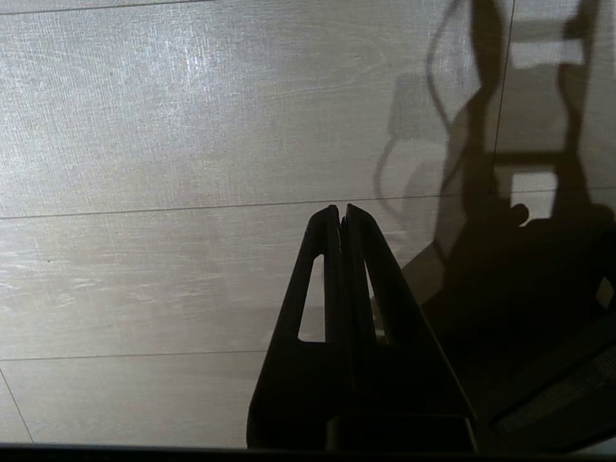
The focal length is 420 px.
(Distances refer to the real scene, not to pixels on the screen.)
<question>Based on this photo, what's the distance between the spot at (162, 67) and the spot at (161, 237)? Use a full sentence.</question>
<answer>The spot at (161, 237) lies at a distance from the spot at (162, 67) of about 17.9 centimeters.</answer>
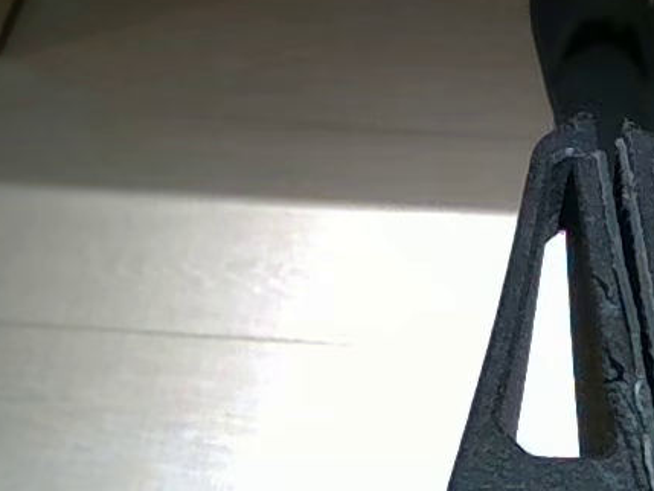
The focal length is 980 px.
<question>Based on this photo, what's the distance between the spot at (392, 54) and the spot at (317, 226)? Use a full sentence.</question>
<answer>The spot at (317, 226) lies at a distance from the spot at (392, 54) of about 18.3 centimeters.</answer>
